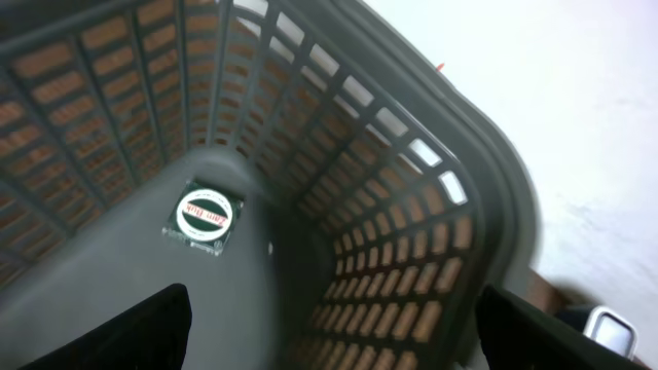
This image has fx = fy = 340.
Is my end effector aligned on the grey basket seen at <275, 96> inside 2.6 cm? Answer: no
Would the gripper still be short of the grey basket seen at <275, 96> after advancing 14 cm in the direction it points? Answer: yes
